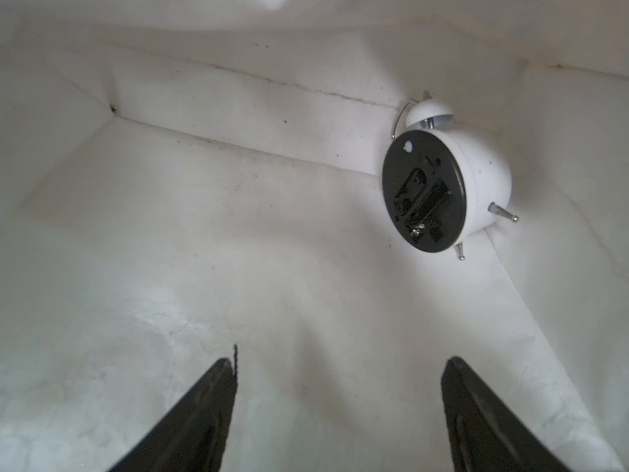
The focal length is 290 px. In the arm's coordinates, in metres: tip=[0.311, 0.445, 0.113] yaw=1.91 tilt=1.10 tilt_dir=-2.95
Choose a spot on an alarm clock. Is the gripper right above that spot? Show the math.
Alarm clock: pixel (441, 189)
Spot straight below the gripper: (301, 399)
Error right in the image ≈ 0.068 m
Error up in the image ≈ 0.103 m
Image right, in the arm's axes = (cos(yaw), sin(yaw)) = (cos(1.91), sin(1.91)) = (-0.333, 0.943)
Image up, in the arm's axes = (-sin(yaw), cos(yaw)) = (-0.943, -0.333)
Move = error right · image right + error up · image up = 0.068 · (-0.333, 0.943) + 0.103 · (-0.943, -0.333) = (-0.120, 0.030) m
Goal = tip + move = (0.311, 0.445) + (-0.120, 0.030) = (0.191, 0.475) m
Distance to move = √((-0.120)² + 0.030²) = 0.124 m
Lined up (within 0.02 m)? 0.124 ≥ 0.02, so no
